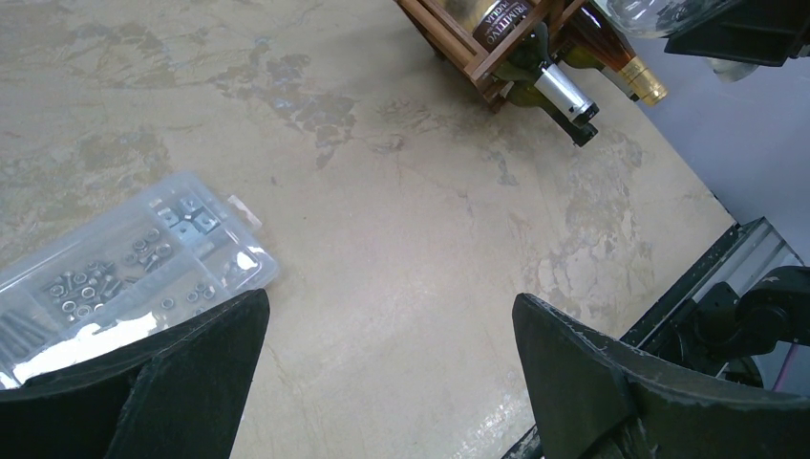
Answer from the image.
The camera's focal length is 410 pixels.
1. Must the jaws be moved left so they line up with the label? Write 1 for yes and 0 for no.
0
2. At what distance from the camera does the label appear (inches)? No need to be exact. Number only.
16
